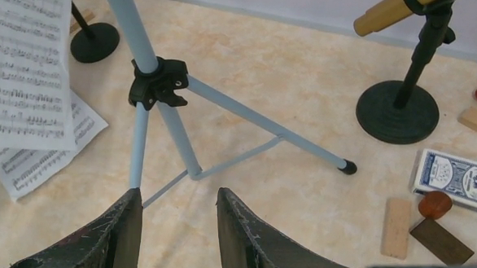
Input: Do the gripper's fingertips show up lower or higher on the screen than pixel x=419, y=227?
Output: Higher.
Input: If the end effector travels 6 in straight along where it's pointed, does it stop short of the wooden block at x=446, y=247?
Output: No.
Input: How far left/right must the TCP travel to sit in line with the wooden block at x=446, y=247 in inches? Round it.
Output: right 12
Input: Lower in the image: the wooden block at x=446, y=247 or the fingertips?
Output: The wooden block at x=446, y=247.
